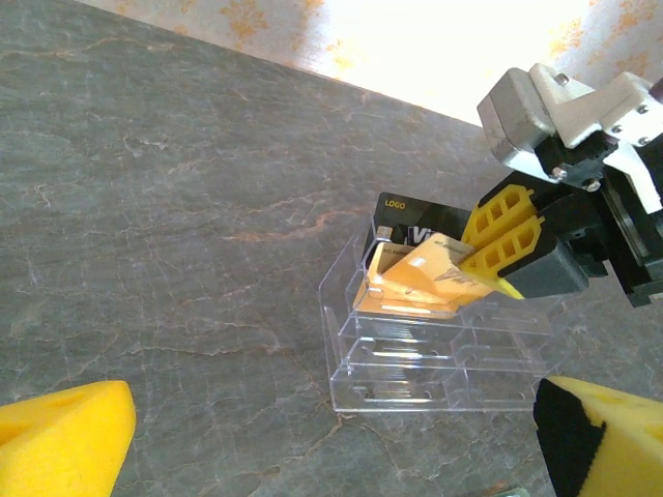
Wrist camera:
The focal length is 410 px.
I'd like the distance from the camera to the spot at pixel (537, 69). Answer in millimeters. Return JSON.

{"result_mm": 172}

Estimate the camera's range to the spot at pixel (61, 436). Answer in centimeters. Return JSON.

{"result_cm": 7.3}

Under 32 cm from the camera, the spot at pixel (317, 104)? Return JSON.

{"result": false}

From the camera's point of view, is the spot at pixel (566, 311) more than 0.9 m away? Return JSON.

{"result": false}

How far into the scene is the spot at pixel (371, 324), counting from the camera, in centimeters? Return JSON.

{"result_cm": 29.5}

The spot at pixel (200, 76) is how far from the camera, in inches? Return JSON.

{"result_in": 18.3}

